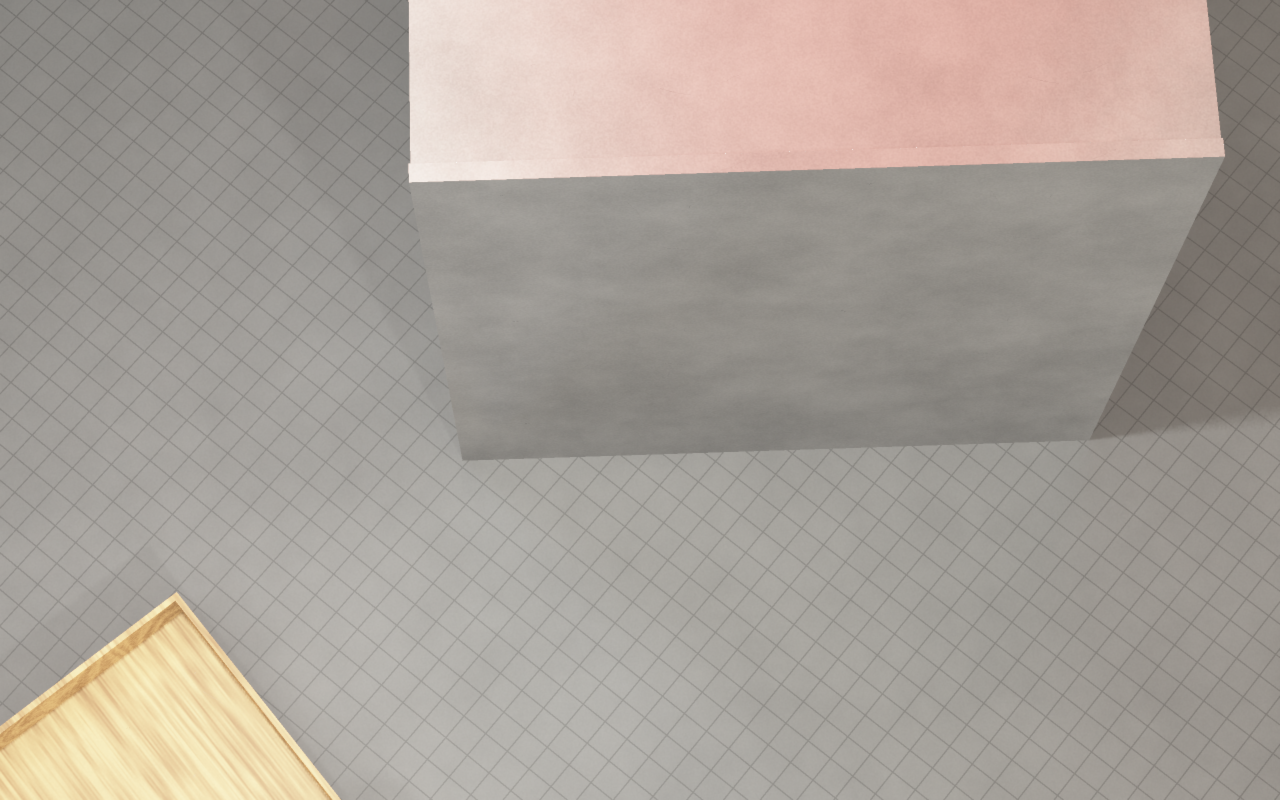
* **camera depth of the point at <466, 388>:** 43.1 inches
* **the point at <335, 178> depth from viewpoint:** 48.0 inches
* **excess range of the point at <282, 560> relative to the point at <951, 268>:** 6.9 inches
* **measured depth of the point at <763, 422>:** 45.1 inches
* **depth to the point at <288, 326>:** 47.2 inches
